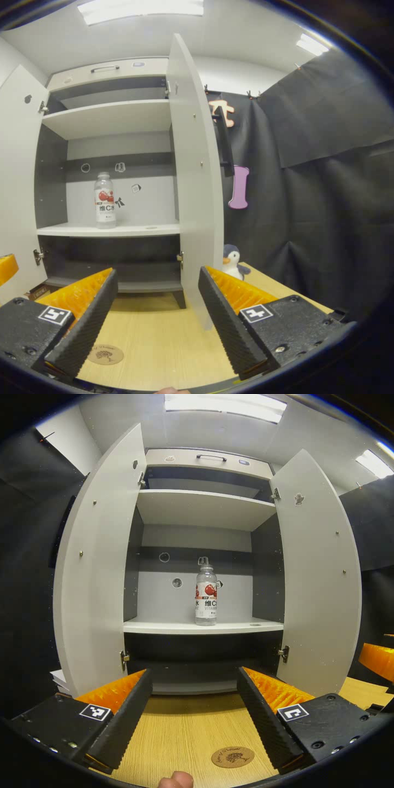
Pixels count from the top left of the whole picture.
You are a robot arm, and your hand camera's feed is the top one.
> the depth at the small toy penguin at (234, 262) (cm)?
Somewhere near 65.5 cm.
> I'm trying to figure out how much farther back the point at (138, 164) is than the bottle at (105, 201). Any idea (cm)?
It's 24.9 cm deeper.
> is the shelf at (142, 229) more distant from the lens than the point at (125, 168)
Write 1 for yes and 0 for no.
0
> If you measured straight from the bottle at (105, 201) to the point at (244, 204) with a ruler, what would you get (cm)?
About 86.0 cm apart.
> Taking 75 cm as the threshold, is the point at (277, 178) beyond it from the camera? Write 1 for yes and 0 for no.
1
> Which is nearer to us in this shot, the point at (204, 122) or the point at (244, 204)?
The point at (204, 122) is nearer.
> At what distance from the camera does the point at (176, 265) appear (cm)?
Around 70.9 cm.
> distance the shelf at (142, 229) and the small toy penguin at (234, 262)
Report lengths in cm.
About 40.9 cm, straight-line.
